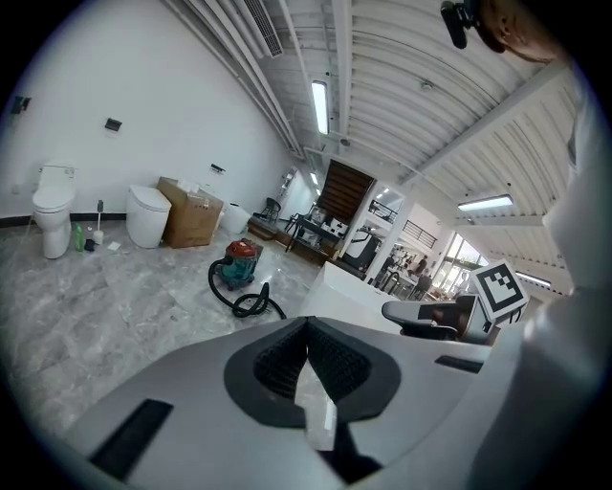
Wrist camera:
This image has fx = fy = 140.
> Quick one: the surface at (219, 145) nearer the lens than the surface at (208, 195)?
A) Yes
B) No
B
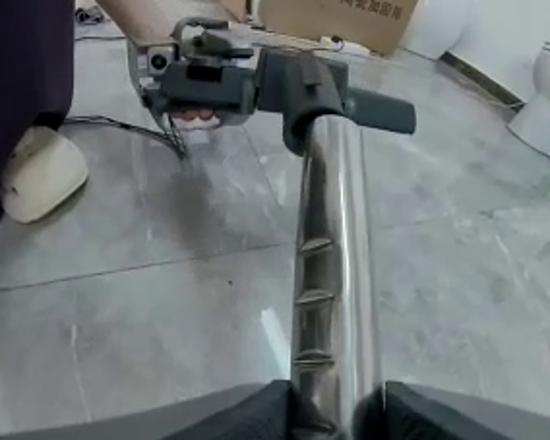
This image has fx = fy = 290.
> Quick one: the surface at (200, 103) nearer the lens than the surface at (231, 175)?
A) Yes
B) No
A
